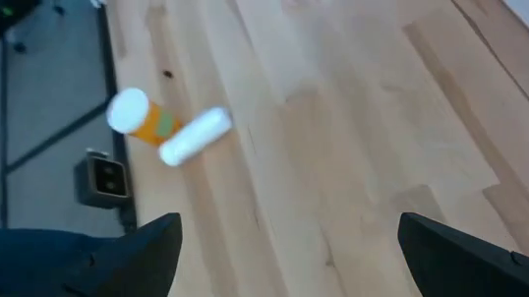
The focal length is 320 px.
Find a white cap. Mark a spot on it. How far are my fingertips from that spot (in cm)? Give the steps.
Where the fingertips would meet: at (299, 231), depth ~ 10.9 cm
White cap: at (129, 106), depth ~ 30.2 cm
Ahead = object depth - fingertip depth = 30.2 - 10.9 = 19.3 cm
Right of the fingertips ~ -14.2 cm
Down from the fingertips ~ -8.5 cm
Distance = sqrt(ahead**2 + right**2 + down**2) = sqrt(19.3**2 + (-14.2)**2 + (-8.5)**2) = 25.4 cm
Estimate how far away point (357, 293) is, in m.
0.248
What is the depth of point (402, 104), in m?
0.269
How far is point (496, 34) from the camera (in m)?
0.253
